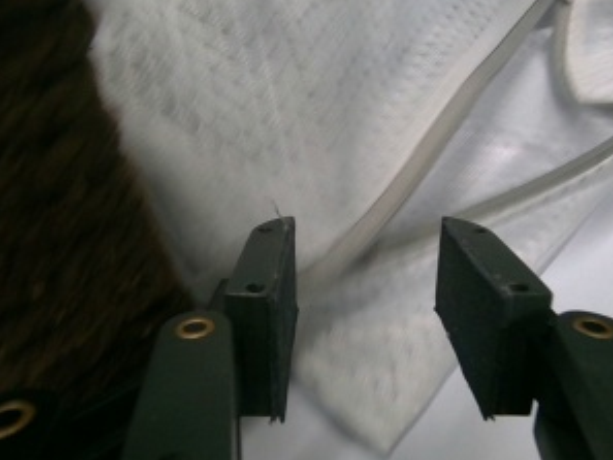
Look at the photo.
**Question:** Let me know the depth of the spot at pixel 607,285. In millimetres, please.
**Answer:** 161

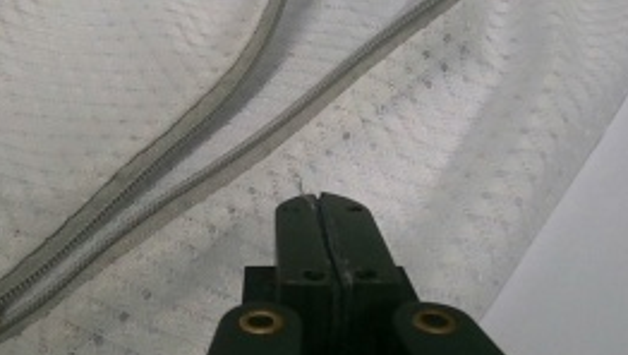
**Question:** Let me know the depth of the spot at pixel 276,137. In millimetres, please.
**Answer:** 121

